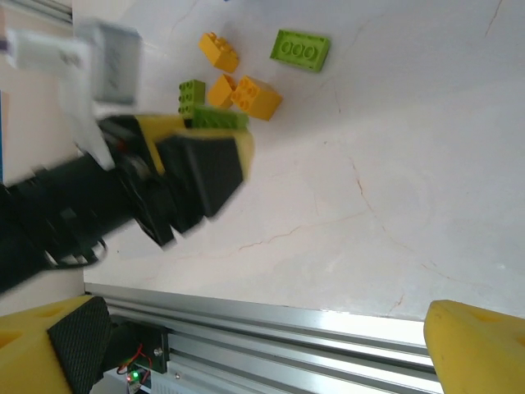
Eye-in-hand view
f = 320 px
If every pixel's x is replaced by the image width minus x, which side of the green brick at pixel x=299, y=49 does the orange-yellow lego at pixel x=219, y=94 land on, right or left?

Right

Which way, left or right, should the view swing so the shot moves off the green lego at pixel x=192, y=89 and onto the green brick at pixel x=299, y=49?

Right

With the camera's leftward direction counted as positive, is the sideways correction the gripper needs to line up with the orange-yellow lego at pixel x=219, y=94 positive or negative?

Positive

